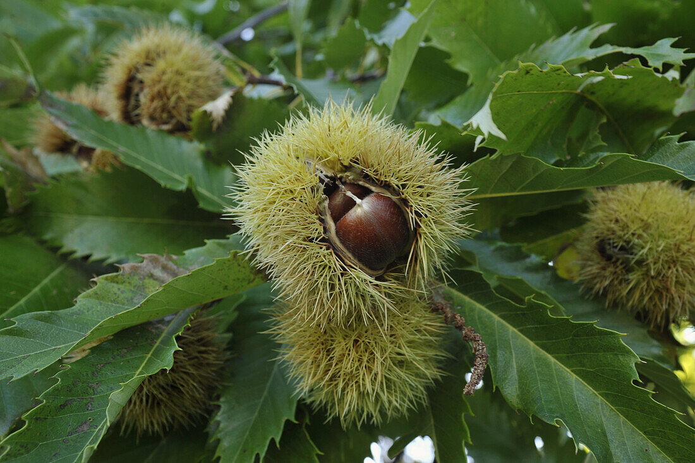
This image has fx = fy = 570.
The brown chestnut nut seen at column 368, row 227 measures 0.025 m across.
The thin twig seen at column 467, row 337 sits 0.159 m from the camera.
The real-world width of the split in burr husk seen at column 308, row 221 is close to 0.062 m.
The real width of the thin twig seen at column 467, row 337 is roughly 0.004 m.
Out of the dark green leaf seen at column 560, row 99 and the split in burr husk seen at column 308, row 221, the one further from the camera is the dark green leaf.
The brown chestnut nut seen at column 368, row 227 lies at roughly 0.152 m from the camera.
